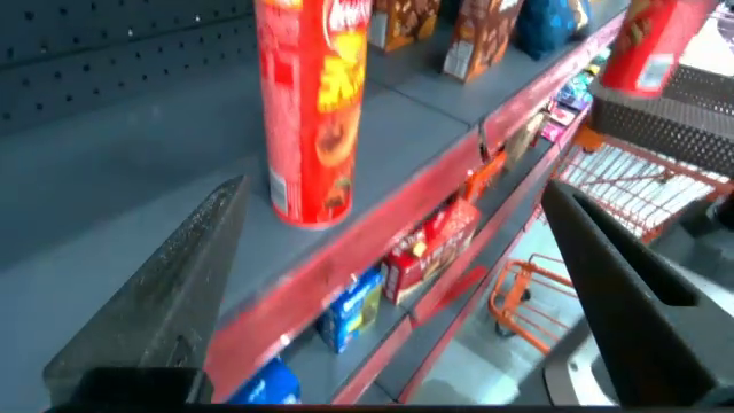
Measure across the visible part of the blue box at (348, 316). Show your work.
Physical size: about 12.9 cm
Endpoints: (324, 341), (381, 284)
Size in the image = sqrt((381 - 324)^2 + (341 - 284)^2) = 81 px
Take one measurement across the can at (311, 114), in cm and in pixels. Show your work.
Physical size: about 6.0 cm
Endpoints: (264, 114), (359, 114)
Size in the image = 359 - 264 = 95 px
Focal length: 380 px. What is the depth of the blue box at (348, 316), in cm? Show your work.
Depth = focal length * physical size / size in the image = 380 * 12.9 / 81 = 60.5 cm
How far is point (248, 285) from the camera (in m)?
0.244
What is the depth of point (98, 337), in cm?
6.7
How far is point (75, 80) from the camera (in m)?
0.350
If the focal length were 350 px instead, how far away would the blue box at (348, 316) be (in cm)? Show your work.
Depth = focal length * physical size / size in the image = 350 * 12.9 / 81 = 55.7 cm
